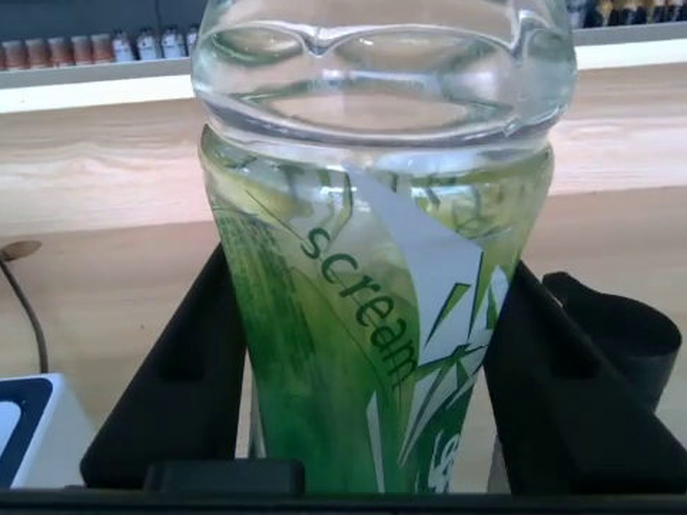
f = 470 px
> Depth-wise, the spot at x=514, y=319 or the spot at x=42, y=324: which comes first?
spot at x=514, y=319
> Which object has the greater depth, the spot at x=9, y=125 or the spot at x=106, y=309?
spot at x=9, y=125
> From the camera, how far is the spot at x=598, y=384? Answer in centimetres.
7.9
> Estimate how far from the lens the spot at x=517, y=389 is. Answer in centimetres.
9.0
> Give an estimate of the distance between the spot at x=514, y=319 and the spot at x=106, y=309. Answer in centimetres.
38.0
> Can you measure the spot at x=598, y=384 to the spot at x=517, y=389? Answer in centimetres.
1.5
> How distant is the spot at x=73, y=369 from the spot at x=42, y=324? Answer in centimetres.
7.8
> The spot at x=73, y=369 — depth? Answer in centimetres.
33.1
